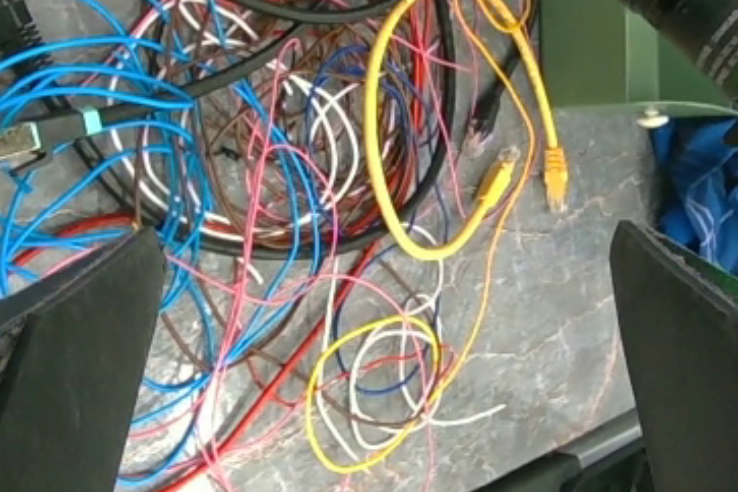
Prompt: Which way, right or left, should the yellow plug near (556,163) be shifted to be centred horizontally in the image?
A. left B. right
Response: A.

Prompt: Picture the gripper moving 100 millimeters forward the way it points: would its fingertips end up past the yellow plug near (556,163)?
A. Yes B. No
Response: B.

